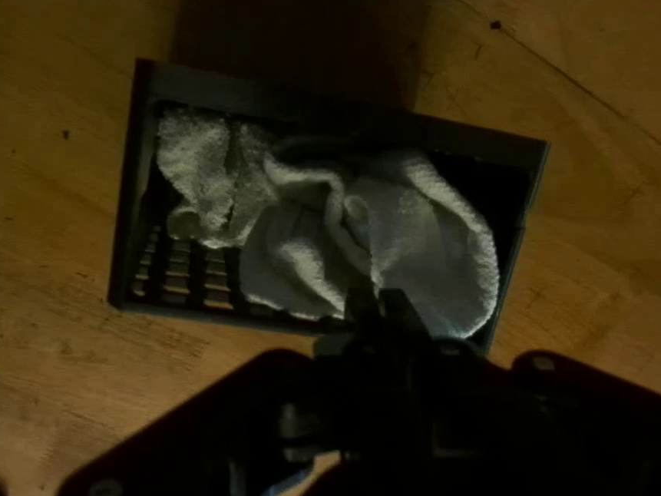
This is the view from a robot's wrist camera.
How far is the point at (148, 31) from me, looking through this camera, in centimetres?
27.6 cm
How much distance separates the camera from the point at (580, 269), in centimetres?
36.5 cm
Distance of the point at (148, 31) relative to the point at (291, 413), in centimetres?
23.1 cm
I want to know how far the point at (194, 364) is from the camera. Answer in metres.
0.328 m
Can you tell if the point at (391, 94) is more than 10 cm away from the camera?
yes
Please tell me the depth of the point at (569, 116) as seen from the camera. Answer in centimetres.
33.6 cm
